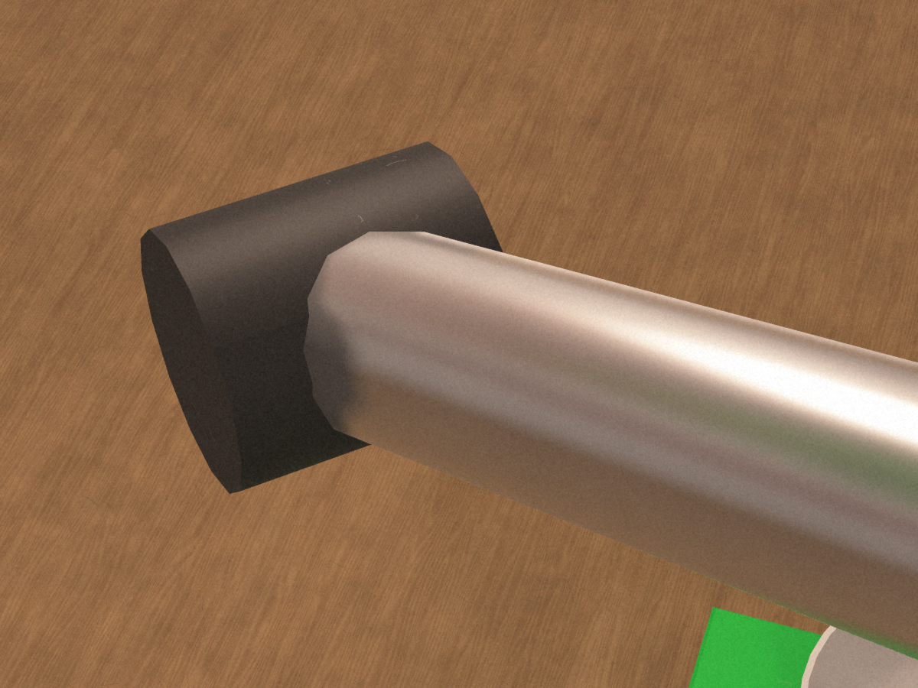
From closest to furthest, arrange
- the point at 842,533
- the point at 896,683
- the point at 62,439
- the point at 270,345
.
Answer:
the point at 842,533 < the point at 270,345 < the point at 896,683 < the point at 62,439

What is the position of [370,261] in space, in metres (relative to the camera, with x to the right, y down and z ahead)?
(-0.024, -0.023, 0.608)

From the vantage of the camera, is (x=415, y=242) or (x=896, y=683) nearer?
(x=415, y=242)

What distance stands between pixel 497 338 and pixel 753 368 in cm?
8.1

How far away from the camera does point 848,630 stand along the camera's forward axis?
0.481 meters

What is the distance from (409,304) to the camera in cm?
58.5

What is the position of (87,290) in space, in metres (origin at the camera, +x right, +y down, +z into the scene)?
(-0.392, -0.057, 2.323)

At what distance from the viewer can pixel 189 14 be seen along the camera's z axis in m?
2.634

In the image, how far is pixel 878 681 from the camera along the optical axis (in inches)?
40.55

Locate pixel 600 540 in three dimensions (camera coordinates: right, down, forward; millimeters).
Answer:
(135, 187, 2100)

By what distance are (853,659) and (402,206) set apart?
1.555 ft

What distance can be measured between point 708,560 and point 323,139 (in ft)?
6.590

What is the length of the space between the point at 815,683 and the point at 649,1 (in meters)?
1.754

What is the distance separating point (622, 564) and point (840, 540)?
5.335 feet

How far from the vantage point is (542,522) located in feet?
6.936

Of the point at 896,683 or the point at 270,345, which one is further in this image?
the point at 896,683

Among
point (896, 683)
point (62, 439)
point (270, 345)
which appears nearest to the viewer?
point (270, 345)

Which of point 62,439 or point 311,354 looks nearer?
point 311,354

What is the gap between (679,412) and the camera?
1.654 ft

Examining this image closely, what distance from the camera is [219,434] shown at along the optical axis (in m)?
0.636

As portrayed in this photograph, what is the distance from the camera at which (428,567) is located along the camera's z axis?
81.77 inches

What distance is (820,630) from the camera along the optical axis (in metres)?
2.030

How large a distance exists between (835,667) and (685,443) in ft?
1.769
